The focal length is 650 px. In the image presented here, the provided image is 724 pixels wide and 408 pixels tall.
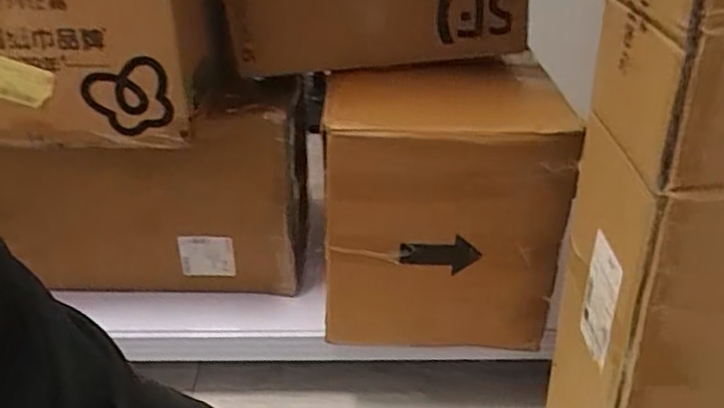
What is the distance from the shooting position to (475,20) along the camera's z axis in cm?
82.9

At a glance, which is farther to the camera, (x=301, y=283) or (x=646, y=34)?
(x=301, y=283)

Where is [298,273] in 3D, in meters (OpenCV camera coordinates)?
(-0.100, 0.109, 1.010)

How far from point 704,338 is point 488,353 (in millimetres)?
408

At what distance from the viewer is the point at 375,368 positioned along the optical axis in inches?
41.67

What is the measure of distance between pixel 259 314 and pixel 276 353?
63 millimetres

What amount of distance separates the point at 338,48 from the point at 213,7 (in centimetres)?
35.6

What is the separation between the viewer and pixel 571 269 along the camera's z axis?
72.6cm

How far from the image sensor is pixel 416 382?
1032 millimetres

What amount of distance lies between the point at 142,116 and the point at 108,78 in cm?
5.5

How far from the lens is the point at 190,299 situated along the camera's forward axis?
0.980 m

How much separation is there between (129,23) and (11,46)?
141mm

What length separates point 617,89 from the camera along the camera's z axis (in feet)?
1.993

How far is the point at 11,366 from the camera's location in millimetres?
249

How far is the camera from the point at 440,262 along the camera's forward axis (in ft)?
2.692

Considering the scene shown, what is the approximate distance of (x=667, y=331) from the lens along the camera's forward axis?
21.44 inches

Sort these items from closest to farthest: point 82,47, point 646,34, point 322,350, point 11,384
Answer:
point 11,384, point 646,34, point 82,47, point 322,350

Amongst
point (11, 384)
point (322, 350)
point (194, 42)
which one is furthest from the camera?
point (322, 350)

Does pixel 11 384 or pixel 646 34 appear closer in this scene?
pixel 11 384

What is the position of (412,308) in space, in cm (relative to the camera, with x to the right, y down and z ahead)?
(6.8, 14.1, 87.1)

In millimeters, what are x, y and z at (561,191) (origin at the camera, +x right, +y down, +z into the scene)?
(239, -15, 775)

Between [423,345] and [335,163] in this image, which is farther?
[423,345]

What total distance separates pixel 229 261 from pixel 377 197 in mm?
294
